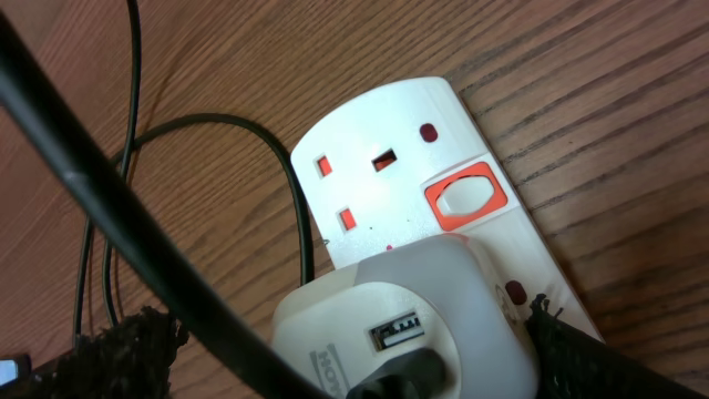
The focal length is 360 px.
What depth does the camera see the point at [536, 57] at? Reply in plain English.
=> The point at [536, 57] lies at roughly 12.6 centimeters from the camera.
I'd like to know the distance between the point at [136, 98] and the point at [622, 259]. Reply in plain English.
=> The Euclidean distance from the point at [136, 98] to the point at [622, 259] measures 25.9 centimeters.
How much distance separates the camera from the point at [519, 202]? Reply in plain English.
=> The distance from the camera to the point at [519, 202] is 11.0 centimeters.
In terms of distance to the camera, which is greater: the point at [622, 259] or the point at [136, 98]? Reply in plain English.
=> Of the point at [622, 259] and the point at [136, 98], the more distant from the viewpoint is the point at [136, 98].
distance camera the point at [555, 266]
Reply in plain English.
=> The point at [555, 266] lies at roughly 10.4 centimeters from the camera.
